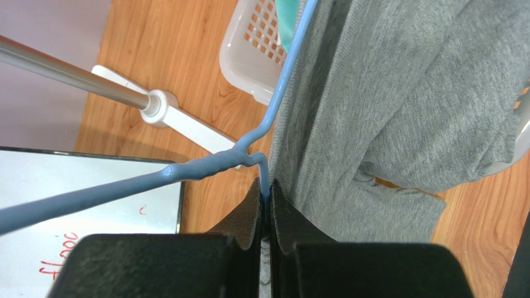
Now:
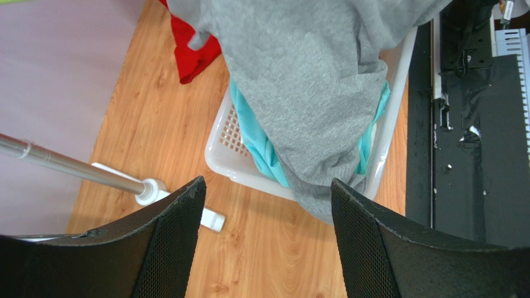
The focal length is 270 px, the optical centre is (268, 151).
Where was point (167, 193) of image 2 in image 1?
[178, 110]
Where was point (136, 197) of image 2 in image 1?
[141, 112]
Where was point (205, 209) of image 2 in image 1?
[224, 137]
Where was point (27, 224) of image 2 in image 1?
[29, 131]
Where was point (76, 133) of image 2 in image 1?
[75, 25]
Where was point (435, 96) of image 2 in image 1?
out of view
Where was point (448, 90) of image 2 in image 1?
out of view
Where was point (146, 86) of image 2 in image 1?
out of view
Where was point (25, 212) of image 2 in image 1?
[23, 116]
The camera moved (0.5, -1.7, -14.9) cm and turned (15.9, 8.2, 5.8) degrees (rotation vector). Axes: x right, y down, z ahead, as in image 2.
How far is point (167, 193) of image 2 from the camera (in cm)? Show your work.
In image 1: (178, 110)
Lens distortion: small
With the camera's turn undone = (178, 110) rotated by (-15.9, -8.2, -5.8) degrees = (132, 197)
Disparity in x = 132 - 167 = -35 px
Pixels from centre = 132 - 268 = -136 px
Depth = (focal length * move right - pixels from centre * move ahead) / disparity = (270 * 0.5 - (-136) * (-14.9)) / (-35) = (135 - 2026.4) / (-35) = -1891.4 / (-35) = 54.0 cm
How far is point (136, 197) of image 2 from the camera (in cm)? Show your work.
In image 1: (141, 112)
Lens distortion: small
With the camera's turn undone = (141, 112) rotated by (-15.9, -8.2, -5.8) degrees = (89, 204)
Disparity in x = 89 - 136 = -47 px
Pixels from centre = 89 - 268 = -179 px
Depth = (focal length * move right - pixels from centre * move ahead) / disparity = (270 * 0.5 - (-179) * (-14.9)) / (-47) = (135 - 2667.1) / (-47) = -2532.1 / (-47) = 53.9 cm
